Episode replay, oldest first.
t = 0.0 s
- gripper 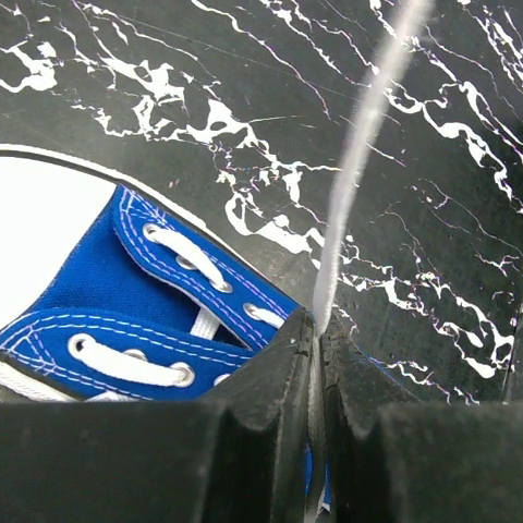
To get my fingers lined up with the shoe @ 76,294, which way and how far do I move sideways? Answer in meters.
0.080m to the left
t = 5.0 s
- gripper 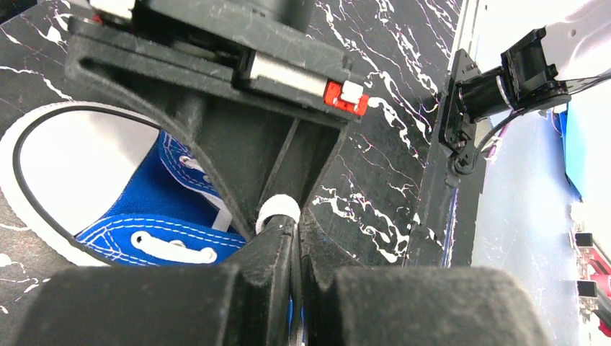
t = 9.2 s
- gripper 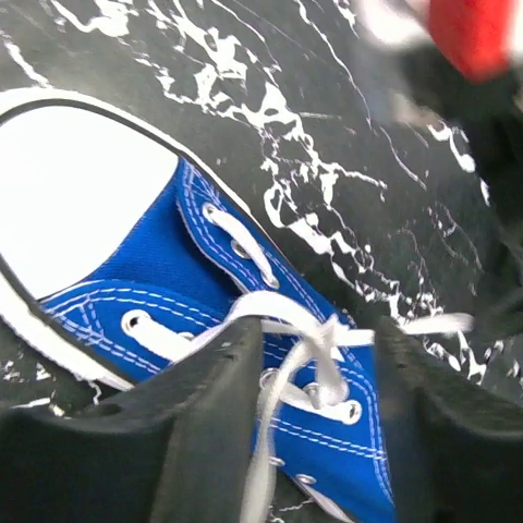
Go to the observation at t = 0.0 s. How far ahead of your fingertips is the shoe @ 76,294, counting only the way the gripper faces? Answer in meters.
0.011m
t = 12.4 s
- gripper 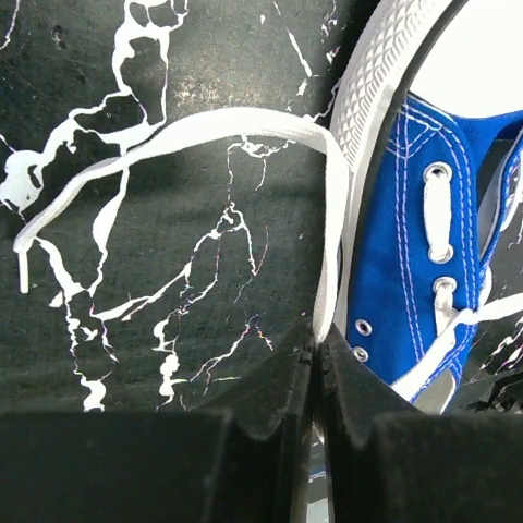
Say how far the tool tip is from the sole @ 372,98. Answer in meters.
0.076m
